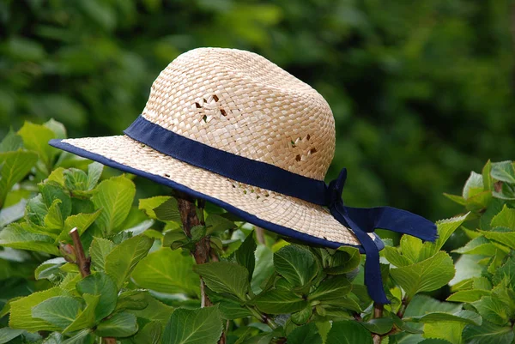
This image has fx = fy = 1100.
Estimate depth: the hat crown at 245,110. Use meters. about 1.037 m
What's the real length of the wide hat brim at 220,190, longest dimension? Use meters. about 0.309 m
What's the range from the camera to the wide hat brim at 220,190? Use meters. about 0.976 m
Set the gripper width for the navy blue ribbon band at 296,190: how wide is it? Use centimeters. about 2.1 cm
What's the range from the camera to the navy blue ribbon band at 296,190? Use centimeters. about 104.6 cm
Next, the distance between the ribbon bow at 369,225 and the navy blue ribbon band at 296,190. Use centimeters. about 8.3 cm
